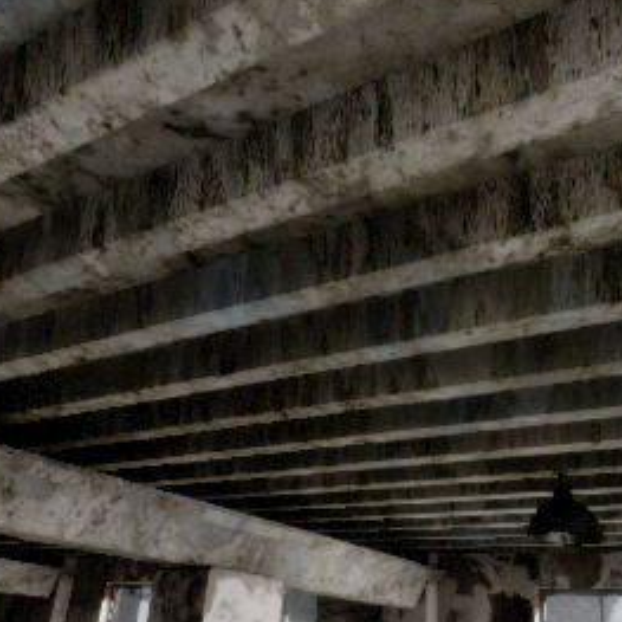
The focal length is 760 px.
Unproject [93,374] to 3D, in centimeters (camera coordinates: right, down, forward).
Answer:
(-109, 32, 389)

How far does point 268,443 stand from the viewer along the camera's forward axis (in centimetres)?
446

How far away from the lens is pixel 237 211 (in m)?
2.11

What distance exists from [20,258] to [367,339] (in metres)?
1.28

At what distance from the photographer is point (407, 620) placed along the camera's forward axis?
7728 mm

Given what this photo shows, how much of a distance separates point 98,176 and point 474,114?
1.21 meters

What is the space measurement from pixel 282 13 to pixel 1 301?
186cm

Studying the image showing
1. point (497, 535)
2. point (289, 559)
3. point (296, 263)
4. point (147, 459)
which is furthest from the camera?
point (497, 535)

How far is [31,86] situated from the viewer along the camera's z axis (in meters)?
1.79

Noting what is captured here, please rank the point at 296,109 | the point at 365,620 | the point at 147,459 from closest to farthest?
the point at 296,109
the point at 147,459
the point at 365,620

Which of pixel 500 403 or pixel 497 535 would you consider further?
pixel 497 535

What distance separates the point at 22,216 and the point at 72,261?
27cm

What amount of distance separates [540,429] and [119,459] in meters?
2.81

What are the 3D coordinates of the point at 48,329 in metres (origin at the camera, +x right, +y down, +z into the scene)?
(-1.12, 0.08, 3.32)

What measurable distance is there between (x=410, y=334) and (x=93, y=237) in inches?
46.6

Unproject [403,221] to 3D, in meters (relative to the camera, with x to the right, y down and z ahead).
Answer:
(0.29, -0.28, 2.31)

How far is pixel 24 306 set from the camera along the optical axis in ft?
10.8

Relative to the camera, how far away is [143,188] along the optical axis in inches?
89.9

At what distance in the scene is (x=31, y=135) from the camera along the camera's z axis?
1883 mm

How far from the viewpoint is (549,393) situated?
11.5 feet

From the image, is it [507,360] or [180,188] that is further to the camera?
[507,360]

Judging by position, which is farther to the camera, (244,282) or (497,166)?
(244,282)

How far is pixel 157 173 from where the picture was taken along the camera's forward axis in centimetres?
225
